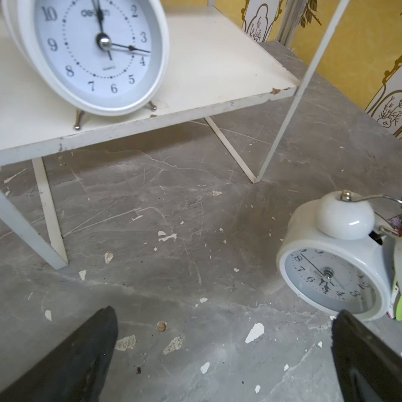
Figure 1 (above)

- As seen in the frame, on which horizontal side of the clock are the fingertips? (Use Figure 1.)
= left
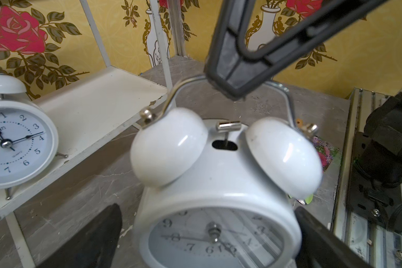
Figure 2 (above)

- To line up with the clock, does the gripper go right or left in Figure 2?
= left
